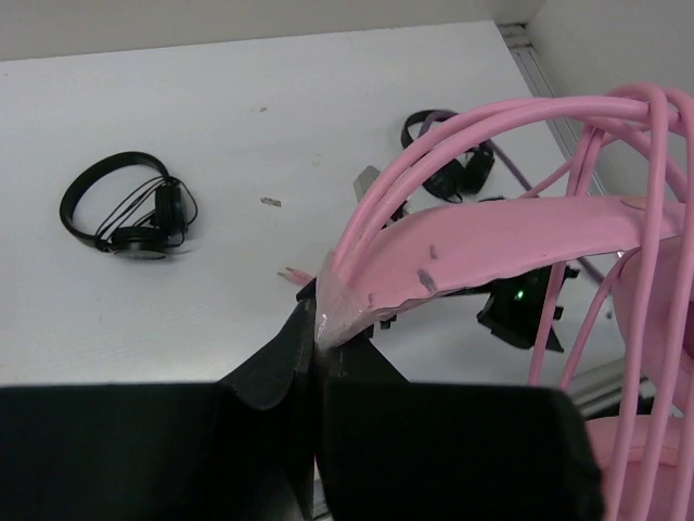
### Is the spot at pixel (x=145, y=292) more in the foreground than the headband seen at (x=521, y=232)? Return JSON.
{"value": false}

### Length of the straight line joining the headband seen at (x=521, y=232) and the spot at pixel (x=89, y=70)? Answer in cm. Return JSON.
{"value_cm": 75.4}

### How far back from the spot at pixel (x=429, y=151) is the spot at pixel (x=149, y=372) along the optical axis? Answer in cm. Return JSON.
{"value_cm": 41.1}

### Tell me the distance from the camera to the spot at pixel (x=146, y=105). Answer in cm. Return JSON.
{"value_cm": 65.1}

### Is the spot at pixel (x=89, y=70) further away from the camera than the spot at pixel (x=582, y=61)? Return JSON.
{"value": false}

